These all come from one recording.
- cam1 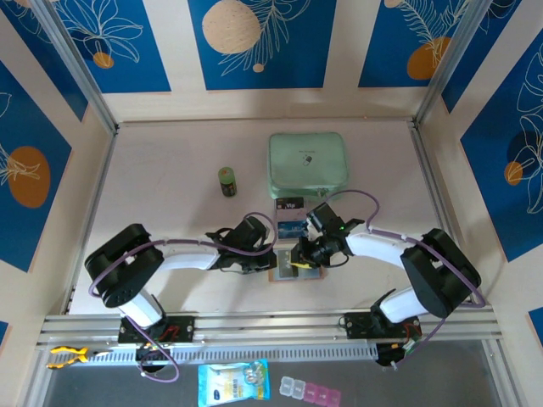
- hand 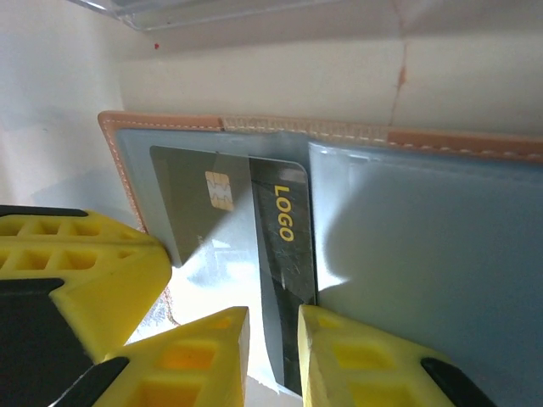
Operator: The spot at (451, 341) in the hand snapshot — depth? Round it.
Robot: About 7 cm.
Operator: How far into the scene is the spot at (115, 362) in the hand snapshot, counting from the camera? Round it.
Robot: About 6 cm.
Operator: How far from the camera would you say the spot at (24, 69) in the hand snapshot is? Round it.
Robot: About 15 cm.
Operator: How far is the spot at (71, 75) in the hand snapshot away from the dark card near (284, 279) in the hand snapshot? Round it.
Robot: About 11 cm.
